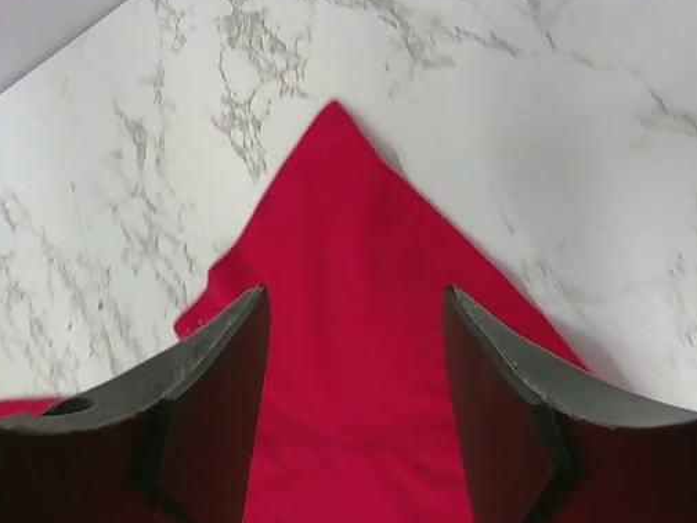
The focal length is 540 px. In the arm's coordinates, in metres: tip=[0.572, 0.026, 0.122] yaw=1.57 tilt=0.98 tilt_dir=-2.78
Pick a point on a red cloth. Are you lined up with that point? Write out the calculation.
Red cloth: at (356, 475)
Going straight down, the gripper lands at: (460, 278)
Error right in the image: about -0.055 m
Error up in the image: about -0.097 m
Image right, in the arm's axes = (cos(yaw), sin(yaw)) = (cos(1.57), sin(1.57)) = (0.001, 1.000)
Image up, in the arm's axes = (-sin(yaw), cos(yaw)) = (-1.000, 0.001)
Move = error right * image right + error up * image up = -0.055 * (0.001, 1.000) + (-0.097) * (-1.000, 0.001) = (0.097, -0.055) m
Target = tip + move = (0.572, 0.026) + (0.097, -0.055) = (0.669, -0.029) m
Distance to move = sqrt(0.097^2 + (-0.055)^2) = 0.112 m
Lined up (within 0.02 m)? 0.112 >= 0.02, so no
